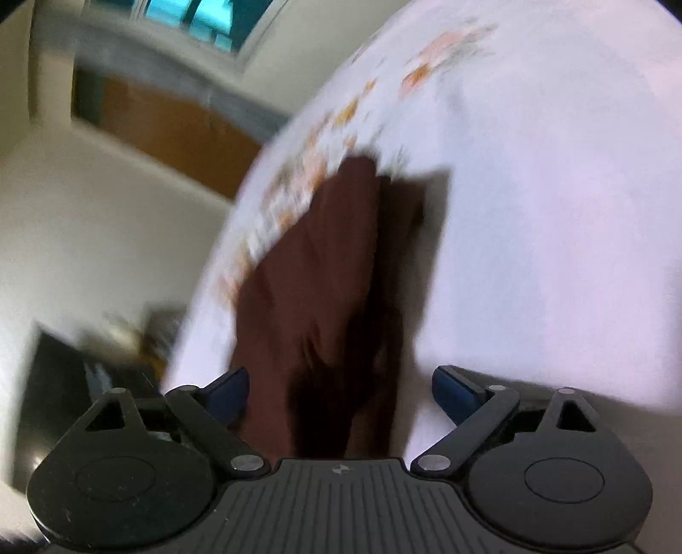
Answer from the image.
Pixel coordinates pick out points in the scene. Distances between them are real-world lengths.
Q: distance the spot at (234, 269) and the spot at (264, 28)
A: 1.63 m.
Q: Work out how far the spot at (225, 40) is from the camera's viewpoint.
A: 1.42 m.
Q: What's the range from the camera to the spot at (184, 179)?
A: 2.50 m.
